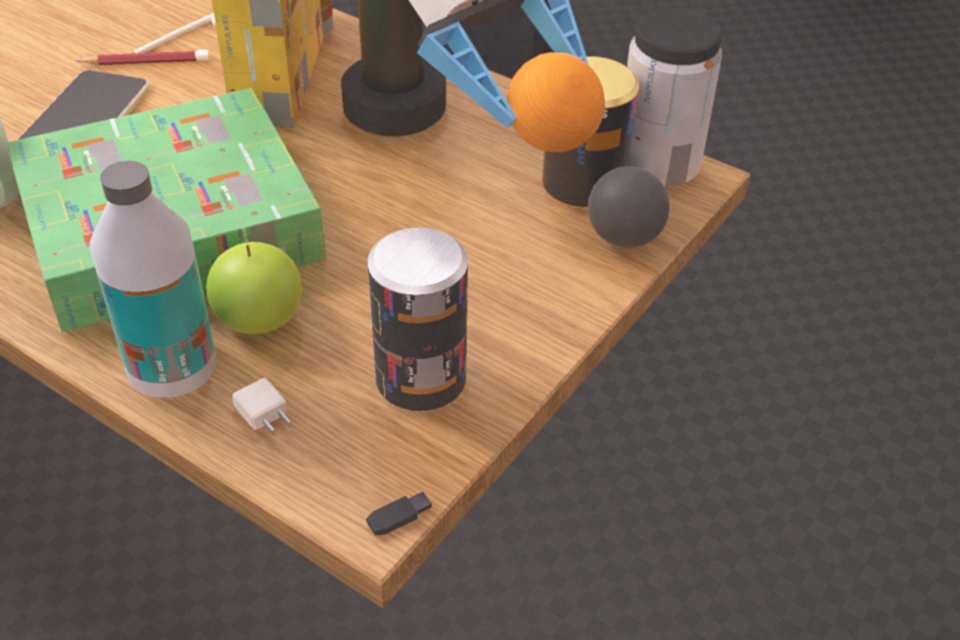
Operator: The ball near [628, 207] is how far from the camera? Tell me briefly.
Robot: Somewhere near 890 mm.
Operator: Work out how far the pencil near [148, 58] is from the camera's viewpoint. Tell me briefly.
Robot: Somewhere near 1122 mm.
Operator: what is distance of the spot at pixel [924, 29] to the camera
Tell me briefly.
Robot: Close to 2900 mm.
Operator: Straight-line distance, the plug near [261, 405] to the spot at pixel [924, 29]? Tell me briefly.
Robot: Just about 2609 mm.
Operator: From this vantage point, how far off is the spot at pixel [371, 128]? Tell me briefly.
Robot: 1039 mm or so.
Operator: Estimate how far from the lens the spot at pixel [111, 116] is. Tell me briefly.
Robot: Somewhere near 1046 mm.
